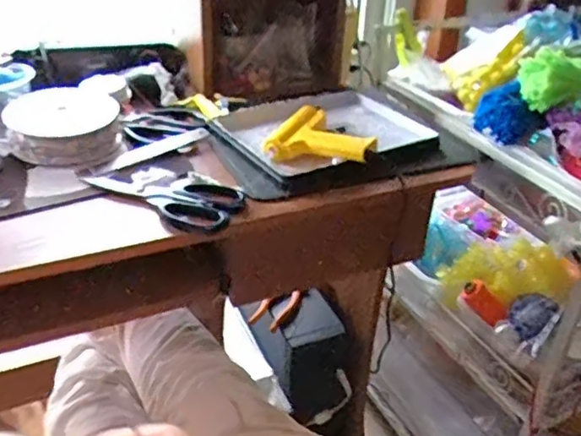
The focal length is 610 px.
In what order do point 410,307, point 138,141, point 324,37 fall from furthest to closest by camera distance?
point 410,307 → point 324,37 → point 138,141

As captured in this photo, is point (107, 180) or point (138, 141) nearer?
point (107, 180)

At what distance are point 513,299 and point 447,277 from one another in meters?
0.112

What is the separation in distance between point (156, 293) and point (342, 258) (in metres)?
0.272

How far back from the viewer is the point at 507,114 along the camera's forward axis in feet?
2.547

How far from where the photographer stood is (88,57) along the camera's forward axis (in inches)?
36.52

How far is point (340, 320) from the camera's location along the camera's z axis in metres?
0.948

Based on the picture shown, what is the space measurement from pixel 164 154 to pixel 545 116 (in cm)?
47.5

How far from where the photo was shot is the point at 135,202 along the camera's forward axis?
2.060 ft

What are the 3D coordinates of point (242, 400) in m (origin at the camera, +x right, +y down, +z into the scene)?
(-0.048, 0.182, 0.609)

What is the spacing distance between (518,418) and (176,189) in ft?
2.038

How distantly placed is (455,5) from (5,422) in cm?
123.2

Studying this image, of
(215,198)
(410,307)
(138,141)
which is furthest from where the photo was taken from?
(410,307)

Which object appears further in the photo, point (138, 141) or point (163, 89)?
point (163, 89)

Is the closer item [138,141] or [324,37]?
[138,141]

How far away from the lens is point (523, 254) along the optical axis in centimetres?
97.1

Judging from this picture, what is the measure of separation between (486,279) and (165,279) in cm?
56.7

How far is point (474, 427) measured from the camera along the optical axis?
40.34 inches

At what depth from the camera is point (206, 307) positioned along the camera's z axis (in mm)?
754

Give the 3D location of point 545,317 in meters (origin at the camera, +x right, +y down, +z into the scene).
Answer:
(0.364, 0.142, 0.866)

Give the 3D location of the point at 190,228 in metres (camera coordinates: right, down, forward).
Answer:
(-0.098, 0.010, 0.598)

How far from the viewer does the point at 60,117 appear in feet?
2.288

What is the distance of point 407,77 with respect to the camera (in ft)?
3.167
